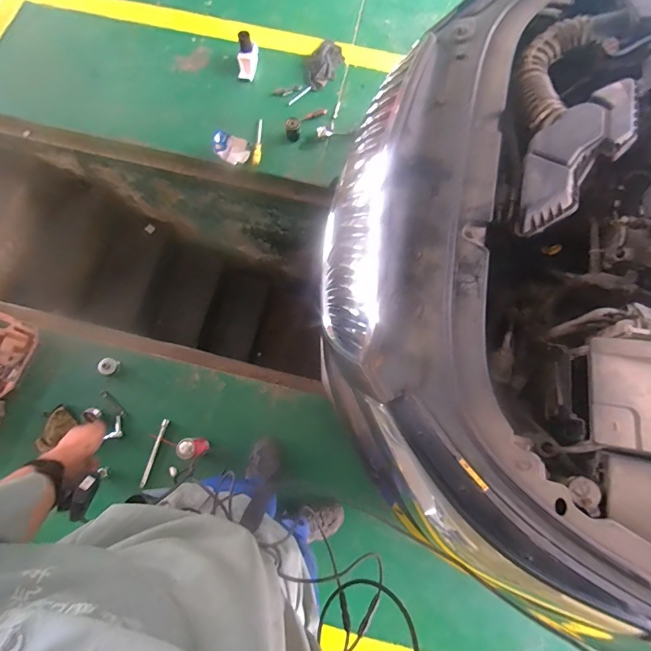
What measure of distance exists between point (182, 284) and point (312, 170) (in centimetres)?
106.7

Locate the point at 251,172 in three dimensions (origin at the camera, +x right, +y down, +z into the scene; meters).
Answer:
(-0.346, -0.712, 1.785)

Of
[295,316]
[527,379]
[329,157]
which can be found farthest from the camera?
[295,316]

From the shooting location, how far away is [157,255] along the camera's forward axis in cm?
229.8

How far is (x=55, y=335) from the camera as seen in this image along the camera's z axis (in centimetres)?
147.5

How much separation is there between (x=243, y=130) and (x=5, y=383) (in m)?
1.472

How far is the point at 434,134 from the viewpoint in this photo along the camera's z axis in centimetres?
91.0

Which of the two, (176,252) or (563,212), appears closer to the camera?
(563,212)

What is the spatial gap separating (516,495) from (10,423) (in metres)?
1.638

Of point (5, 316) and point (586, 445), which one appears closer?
point (586, 445)

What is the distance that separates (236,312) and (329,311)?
170.1 cm

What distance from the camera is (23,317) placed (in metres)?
1.486

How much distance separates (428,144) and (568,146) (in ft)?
0.963

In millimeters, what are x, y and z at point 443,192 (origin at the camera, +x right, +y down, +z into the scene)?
(265, -299, 856)

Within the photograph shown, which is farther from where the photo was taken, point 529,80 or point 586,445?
point 529,80

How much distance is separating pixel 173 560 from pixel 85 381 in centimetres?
128.5

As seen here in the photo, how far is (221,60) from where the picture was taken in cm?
182.4

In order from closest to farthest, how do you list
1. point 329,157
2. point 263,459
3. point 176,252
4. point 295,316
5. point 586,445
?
point 586,445 → point 263,459 → point 329,157 → point 176,252 → point 295,316

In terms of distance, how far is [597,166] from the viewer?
912 mm

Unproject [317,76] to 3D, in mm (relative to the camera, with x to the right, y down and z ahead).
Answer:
(-38, -1162, 1782)

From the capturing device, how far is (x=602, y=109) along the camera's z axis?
2.781ft

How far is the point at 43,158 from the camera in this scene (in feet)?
6.115

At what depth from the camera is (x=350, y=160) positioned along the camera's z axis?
932 mm
